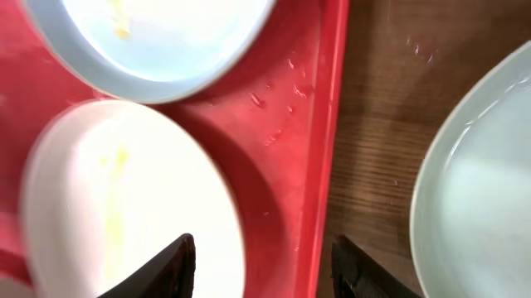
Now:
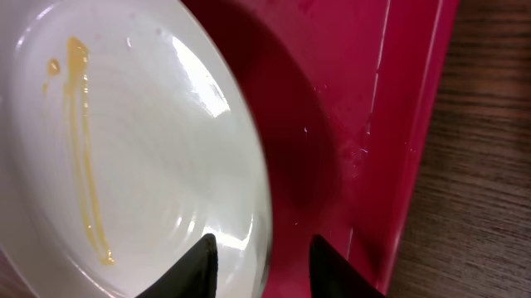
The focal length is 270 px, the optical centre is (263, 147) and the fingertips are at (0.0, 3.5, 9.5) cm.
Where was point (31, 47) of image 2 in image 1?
[88, 147]
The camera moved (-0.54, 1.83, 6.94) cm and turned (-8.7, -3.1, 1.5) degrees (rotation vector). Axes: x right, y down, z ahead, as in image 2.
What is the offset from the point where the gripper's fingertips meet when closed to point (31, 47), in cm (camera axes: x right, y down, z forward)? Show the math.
In image 1: (88, 147)
Lens distortion: small
With the camera's turn undone = (88, 147) rotated by (8.7, 3.1, -1.5) degrees = (106, 111)
Parallax in x = 106 - 31 = 75 px
Pixels from centre = 106 - 263 = -157 px
Depth = (focal length * move right - pixels from centre * move ahead) / parallax = (270 * (-0.54) - (-157) * 6.94) / 75 = (-145.8 - (-1089.58)) / 75 = 943.78 / 75 = 12.6 cm
Right of the camera ≈ -11.0 cm
Down from the camera ≈ -4.8 cm
Offset = (right, down, depth) - fingertips = (-11.0, -4.8, 12.6) - (0.0, 3.5, 9.5) = (-11.0, -8.3, 3.1) cm
Is that point where the fingertips would close? no
